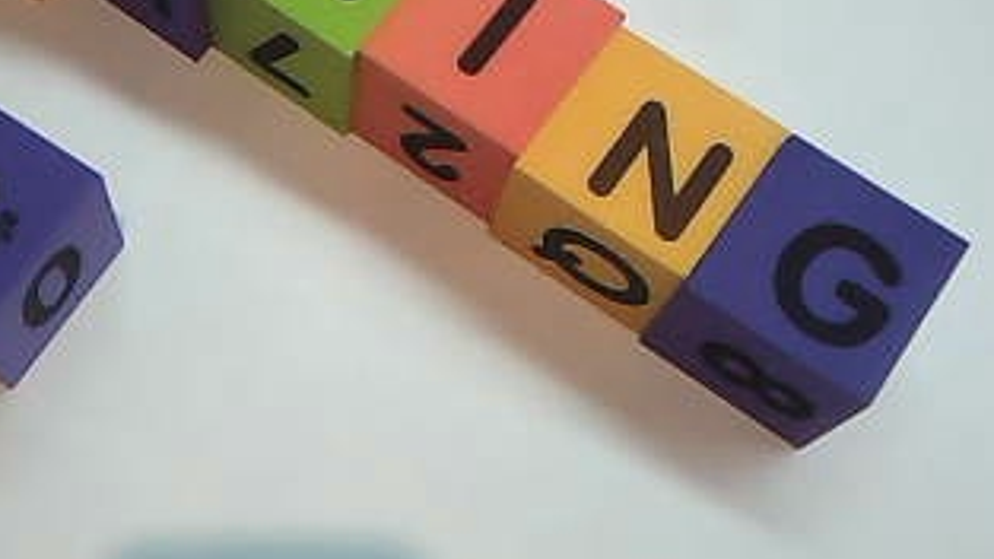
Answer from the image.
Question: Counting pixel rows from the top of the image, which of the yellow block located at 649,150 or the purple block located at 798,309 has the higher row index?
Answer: the purple block

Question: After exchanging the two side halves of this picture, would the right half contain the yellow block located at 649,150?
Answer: no

